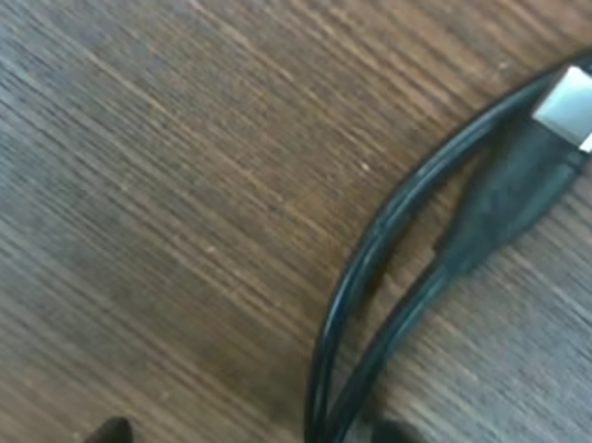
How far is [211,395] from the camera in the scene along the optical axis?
10.4cm

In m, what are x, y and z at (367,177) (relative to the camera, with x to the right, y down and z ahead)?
(0.010, -0.006, 0.087)

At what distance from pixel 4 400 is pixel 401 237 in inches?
3.16

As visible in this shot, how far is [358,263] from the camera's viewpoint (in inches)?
3.58

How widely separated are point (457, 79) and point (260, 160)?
2.9cm

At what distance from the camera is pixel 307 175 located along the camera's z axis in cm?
8.8

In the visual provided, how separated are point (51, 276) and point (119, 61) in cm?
3.9

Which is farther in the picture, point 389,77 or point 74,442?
point 74,442

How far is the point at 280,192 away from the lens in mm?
89

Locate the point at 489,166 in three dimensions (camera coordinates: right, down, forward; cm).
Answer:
(2.6, -0.7, 8.3)

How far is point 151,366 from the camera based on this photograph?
10.4cm

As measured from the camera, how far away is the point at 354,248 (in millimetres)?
91

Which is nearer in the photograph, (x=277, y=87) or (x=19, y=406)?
(x=277, y=87)

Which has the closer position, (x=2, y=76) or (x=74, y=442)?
(x=2, y=76)

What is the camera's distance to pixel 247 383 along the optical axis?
0.102m

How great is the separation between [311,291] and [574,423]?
46 mm

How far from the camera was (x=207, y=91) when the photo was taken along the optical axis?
0.280 ft

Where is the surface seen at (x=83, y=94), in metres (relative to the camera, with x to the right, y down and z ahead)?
(-0.031, -0.019, 0.088)

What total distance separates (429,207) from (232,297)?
0.110 ft

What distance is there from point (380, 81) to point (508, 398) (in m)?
0.053

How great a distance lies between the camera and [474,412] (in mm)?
98
